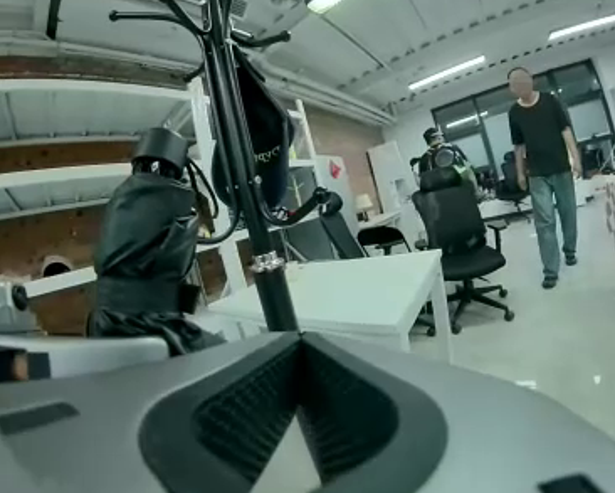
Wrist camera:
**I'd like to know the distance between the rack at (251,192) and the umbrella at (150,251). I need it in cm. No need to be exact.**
Approximately 24cm

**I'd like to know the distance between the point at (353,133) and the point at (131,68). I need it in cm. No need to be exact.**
Approximately 337cm

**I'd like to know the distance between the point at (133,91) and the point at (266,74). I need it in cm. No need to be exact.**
Approximately 165cm

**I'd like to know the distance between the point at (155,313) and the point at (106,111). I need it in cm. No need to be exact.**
Approximately 160cm

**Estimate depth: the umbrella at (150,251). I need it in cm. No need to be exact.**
Approximately 14cm

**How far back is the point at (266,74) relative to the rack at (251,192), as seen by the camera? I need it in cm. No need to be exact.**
Approximately 185cm

